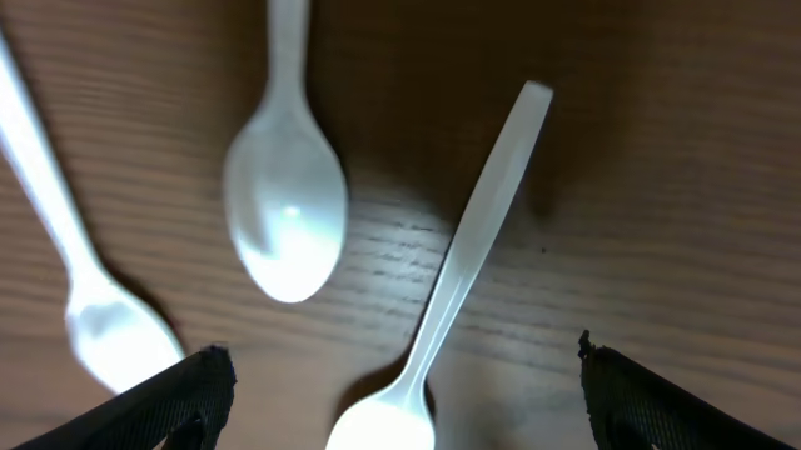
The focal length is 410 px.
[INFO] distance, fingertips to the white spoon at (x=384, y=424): 69 mm
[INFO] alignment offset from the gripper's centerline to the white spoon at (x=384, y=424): 6 mm to the left; 61 mm down
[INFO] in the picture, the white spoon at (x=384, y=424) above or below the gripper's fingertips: below
